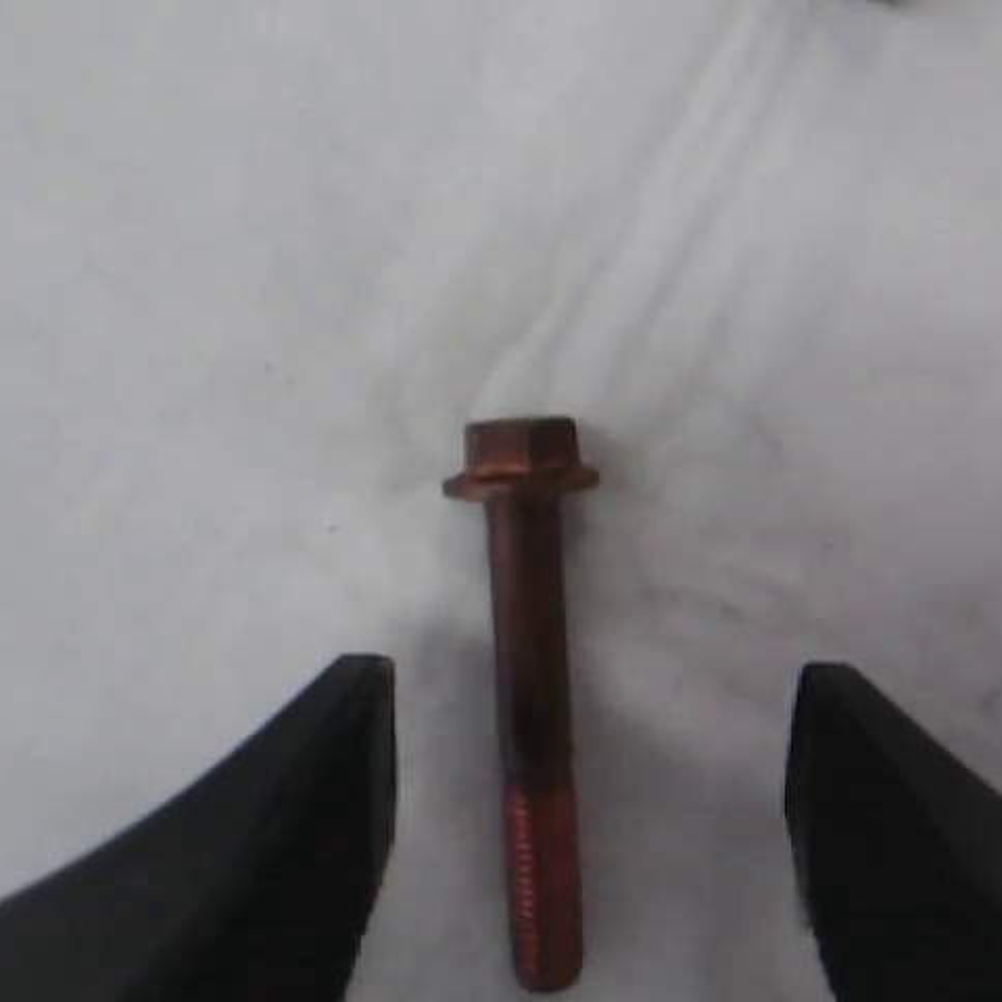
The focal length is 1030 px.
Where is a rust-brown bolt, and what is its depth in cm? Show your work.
Pixel: (535, 721)
Edge pixels: (507, 918), (522, 417)
Size in pixels = √((522 − 507)² + (918 − 417)²) = 501 px
Actual size ≈ 6.6 cm
Depth = focal length × actual size ÷ size in pixels = 1030 × 6.6 ÷ 501 = 13.6 cm
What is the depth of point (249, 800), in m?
0.083
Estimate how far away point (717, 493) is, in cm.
14.3
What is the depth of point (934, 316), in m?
0.143
